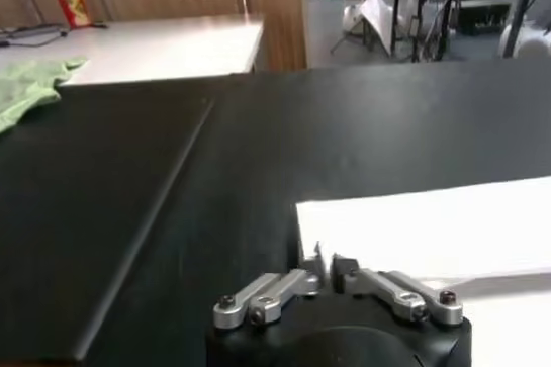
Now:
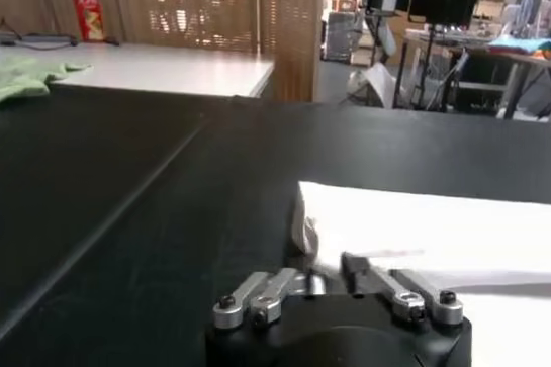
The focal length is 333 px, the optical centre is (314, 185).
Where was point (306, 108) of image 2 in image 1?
[301, 77]
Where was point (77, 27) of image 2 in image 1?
[61, 14]
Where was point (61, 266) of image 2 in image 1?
[125, 265]
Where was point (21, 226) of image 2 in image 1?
[84, 235]
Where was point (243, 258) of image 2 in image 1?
[265, 239]
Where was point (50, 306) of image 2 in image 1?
[127, 297]
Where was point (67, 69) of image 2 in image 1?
[68, 67]
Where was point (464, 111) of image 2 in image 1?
[468, 34]
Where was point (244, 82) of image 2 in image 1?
[237, 54]
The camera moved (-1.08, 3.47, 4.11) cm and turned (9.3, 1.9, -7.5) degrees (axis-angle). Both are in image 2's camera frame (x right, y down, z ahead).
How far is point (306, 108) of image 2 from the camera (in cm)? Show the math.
Same point in image 1: (301, 77)
Lens distortion: small
Corrected for the turn = (301, 77) rotated by (-9.3, -1.9, 7.5) degrees = (301, 133)
Parallax in y = 133 - 108 = 25 px
Pixels from centre = 133 - 185 = -52 px
Depth = (focal length * move down - pixels from centre * move ahead) / parallax = (333 * 3.47 - (-52) * 4.11) / 25 = (1155.51 - (-213.72)) / 25 = 1369.23 / 25 = 54.8 cm
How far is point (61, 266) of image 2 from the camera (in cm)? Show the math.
Same point in image 1: (125, 265)
Lens distortion: small
Corrected for the turn = (125, 265) rotated by (-9.3, -1.9, 7.5) degrees = (87, 299)
Parallax in y = 299 - 266 = 33 px
Pixels from centre = 299 - 185 = 114 px
Depth = (focal length * move down - pixels from centre * move ahead) / parallax = (333 * 3.47 - 114 * 4.11) / 33 = (1155.51 - 468.54) / 33 = 686.97 / 33 = 20.8 cm
